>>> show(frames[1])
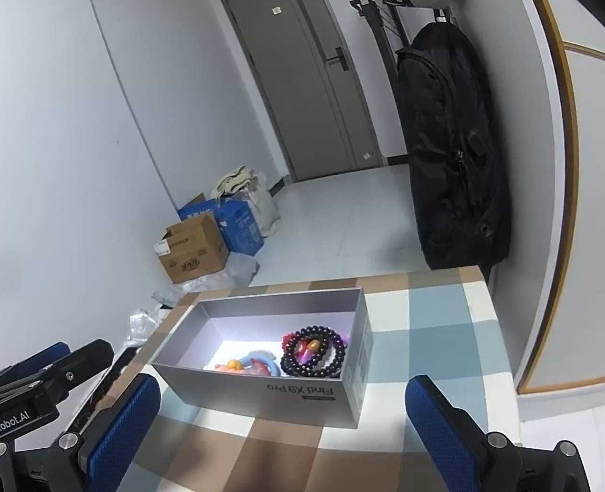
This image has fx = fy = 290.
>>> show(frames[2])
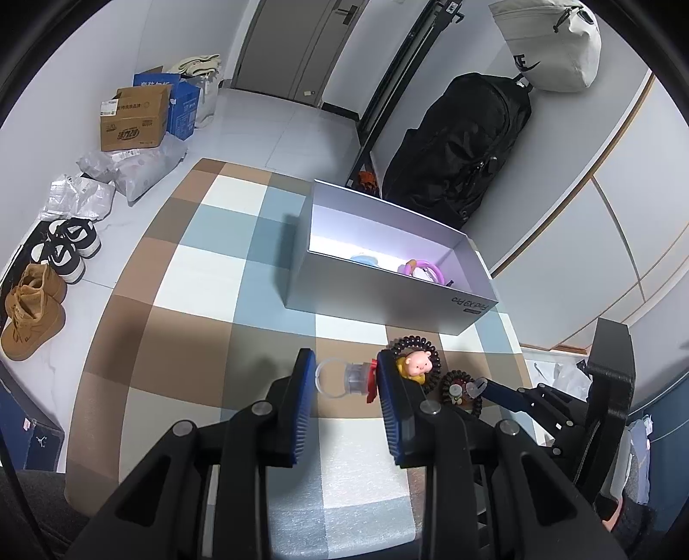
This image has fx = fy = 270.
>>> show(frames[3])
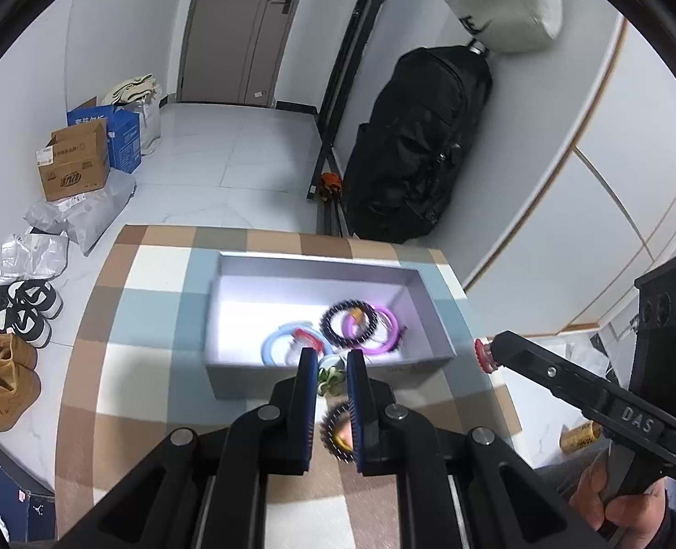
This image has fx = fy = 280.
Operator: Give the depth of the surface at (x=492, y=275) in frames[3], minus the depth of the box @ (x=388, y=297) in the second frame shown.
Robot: 0.294 metres
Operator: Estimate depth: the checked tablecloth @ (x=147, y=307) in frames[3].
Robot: around 0.214 metres
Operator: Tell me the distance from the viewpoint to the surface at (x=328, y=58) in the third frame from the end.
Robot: around 2.034 metres
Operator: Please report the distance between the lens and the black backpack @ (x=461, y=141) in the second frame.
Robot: around 0.417 metres
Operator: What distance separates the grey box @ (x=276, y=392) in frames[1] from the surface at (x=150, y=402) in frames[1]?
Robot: around 0.116 metres
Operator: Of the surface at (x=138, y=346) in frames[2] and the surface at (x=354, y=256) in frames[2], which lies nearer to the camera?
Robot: the surface at (x=138, y=346) in frames[2]
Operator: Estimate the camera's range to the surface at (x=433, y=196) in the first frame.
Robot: around 0.436 metres
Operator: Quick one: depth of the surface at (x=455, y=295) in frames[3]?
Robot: around 0.348 metres
